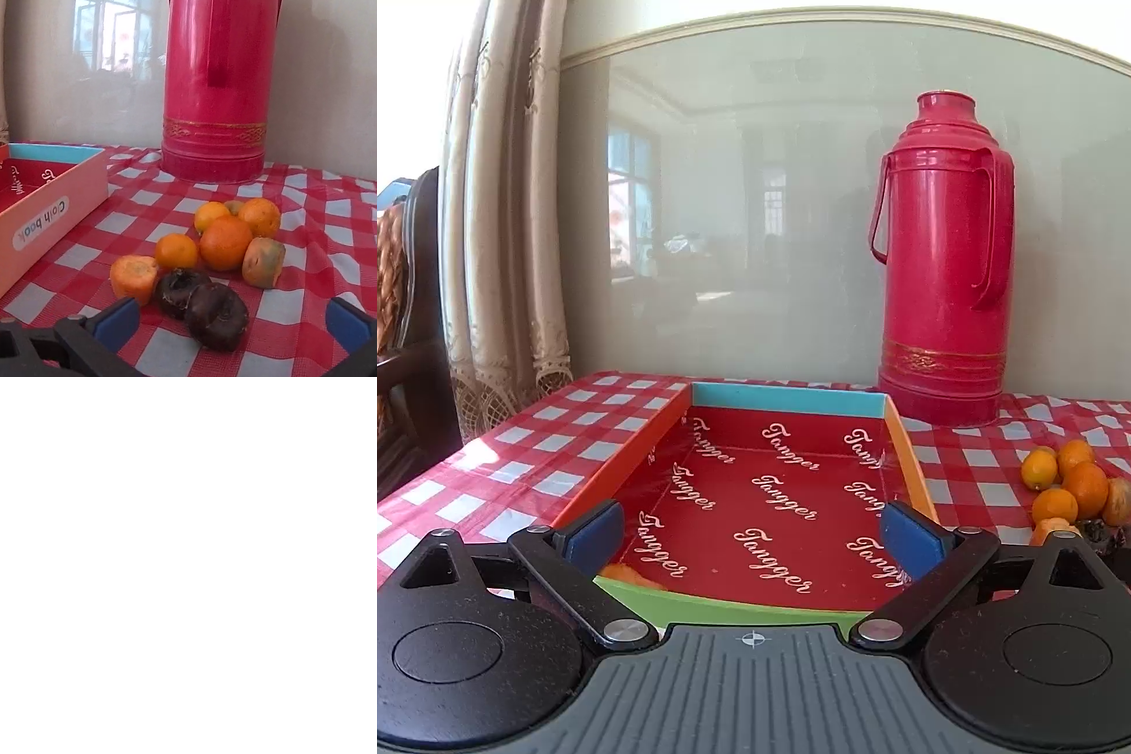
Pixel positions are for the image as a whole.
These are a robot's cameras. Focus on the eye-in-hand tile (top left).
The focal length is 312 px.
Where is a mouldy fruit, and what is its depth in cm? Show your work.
Location: (263, 263)
Endpoints: (256, 286), (270, 238)
Apparent size = sqrt((270 - 256)**2 + (286 - 238)**2) = 50 px
Actual size ~ 3.6 cm
Depth = focal length * actual size / apparent size = 312 * 3.6 / 50 = 22.5 cm
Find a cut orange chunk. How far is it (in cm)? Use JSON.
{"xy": [134, 276], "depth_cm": 18.8}
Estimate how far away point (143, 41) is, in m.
0.477
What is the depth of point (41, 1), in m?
0.457
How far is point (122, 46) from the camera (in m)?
0.487
